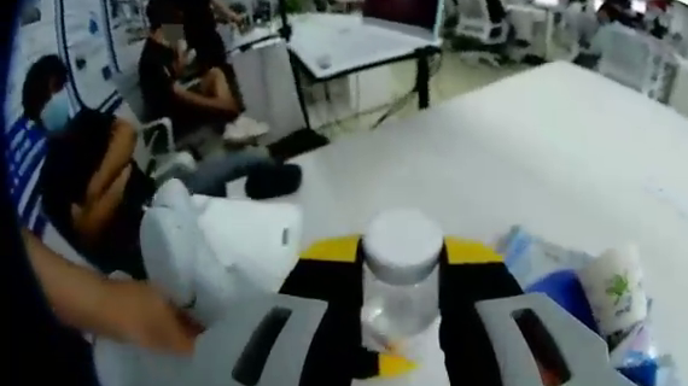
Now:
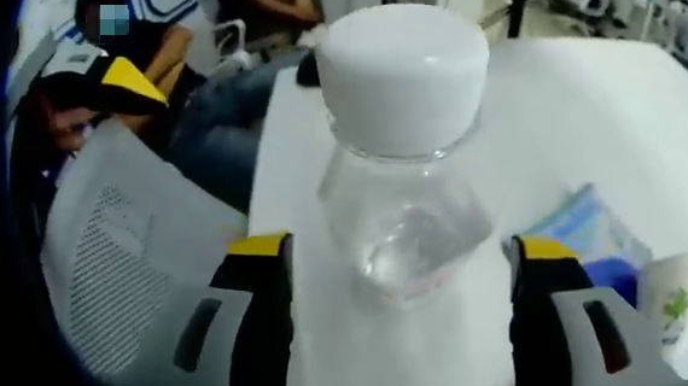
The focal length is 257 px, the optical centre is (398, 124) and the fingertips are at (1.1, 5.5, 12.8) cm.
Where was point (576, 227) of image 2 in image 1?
[513, 261]
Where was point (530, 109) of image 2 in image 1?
[452, 176]
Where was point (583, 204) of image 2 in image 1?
[514, 243]
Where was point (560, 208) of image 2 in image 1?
[497, 247]
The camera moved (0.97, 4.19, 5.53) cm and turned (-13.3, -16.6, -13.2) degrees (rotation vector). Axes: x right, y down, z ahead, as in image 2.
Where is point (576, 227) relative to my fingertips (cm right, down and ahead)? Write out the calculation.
In image 1: (513, 261)
Lens distortion: too large to triangulate
Estimated depth ≈ 16.3 cm
Right of the camera ≈ 14.8 cm
Down from the camera ≈ 8.5 cm
From the fingertips = (right, down, depth) - fingertips = (14.8, 8.5, 16.3) - (1.1, 5.5, 12.8) = (13.7, 3.0, 3.5) cm
Between the fingers? no
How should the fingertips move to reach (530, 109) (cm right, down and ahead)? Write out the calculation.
In image 1: (452, 176)
Lens distortion: too large to triangulate
Estimated depth ≈ 29.2 cm
Right of the camera ≈ 16.5 cm
Down from the camera ≈ -2.0 cm
From the fingertips = (right, down, depth) - fingertips = (16.5, -2.0, 29.2) - (1.1, 5.5, 12.8) = (15.4, -7.5, 16.4) cm
Between the fingers? no
